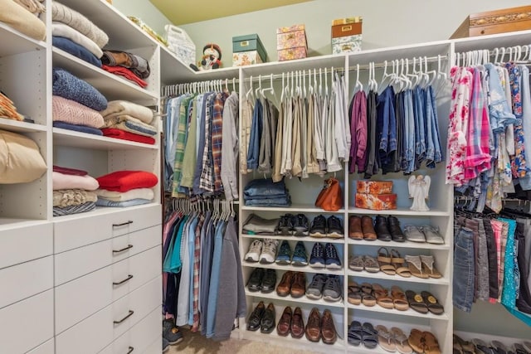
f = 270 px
Width of the brown leather loafer at pixel (x=328, y=328) please.
(A) 0.2ft
(B) 0.3ft
(C) 0.1ft
(D) 0.5ft
B
Width of the bag on shelf at pixel (x=330, y=196) please.
(A) 0.5ft
(B) 0.3ft
A
How far is the folded cream blanket at pixel (x=125, y=194) from me, looking through this camera?
(A) 9.1ft
(B) 4.5ft
B
